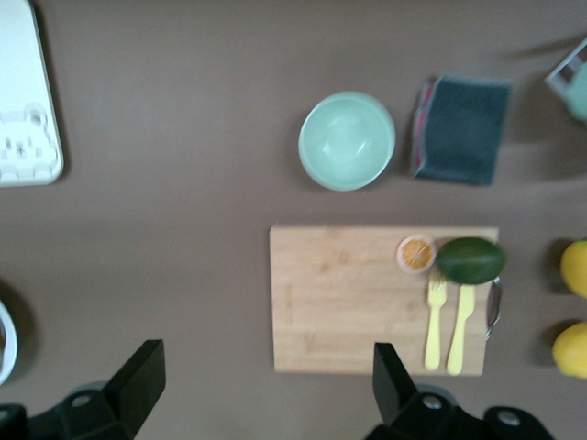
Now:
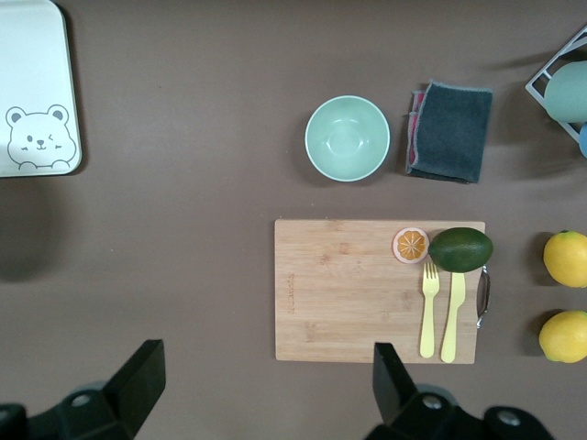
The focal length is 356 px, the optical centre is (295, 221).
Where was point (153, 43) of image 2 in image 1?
[133, 37]
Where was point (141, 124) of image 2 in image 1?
[125, 126]
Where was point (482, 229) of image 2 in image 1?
[496, 236]
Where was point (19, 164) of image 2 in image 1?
[2, 174]
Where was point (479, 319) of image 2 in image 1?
[488, 330]
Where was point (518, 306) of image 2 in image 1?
[531, 316]
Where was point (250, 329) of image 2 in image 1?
[248, 339]
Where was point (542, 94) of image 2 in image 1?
[566, 87]
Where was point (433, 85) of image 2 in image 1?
[442, 81]
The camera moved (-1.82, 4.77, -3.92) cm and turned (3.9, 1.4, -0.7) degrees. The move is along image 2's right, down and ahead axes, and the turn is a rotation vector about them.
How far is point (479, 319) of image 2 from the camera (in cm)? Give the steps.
Same point in image 1: (488, 330)
Lens distortion: small
Corrected for the turn = (488, 330) rotated by (-3.9, -1.4, 0.7) degrees = (480, 358)
Disparity in y = 358 - 319 = 39 px
Pixels from centre = 358 - 221 = 137 px
Depth = (focal length * move down - pixels from centre * move ahead) / disparity = (356 * 4.77 - 137 * (-3.92)) / 39 = (1698.12 - (-537.04)) / 39 = 2235.16 / 39 = 57.3 cm
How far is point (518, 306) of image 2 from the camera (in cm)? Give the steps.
Same point in image 1: (531, 316)
Lens distortion: small
Corrected for the turn = (531, 316) rotated by (-3.9, -1.4, 0.7) degrees = (522, 344)
Disparity in y = 344 - 306 = 38 px
Pixels from centre = 344 - 221 = 123 px
Depth = (focal length * move down - pixels from centre * move ahead) / disparity = (356 * 4.77 - 123 * (-3.92)) / 38 = (1698.12 - (-482.16)) / 38 = 2180.28 / 38 = 57.4 cm
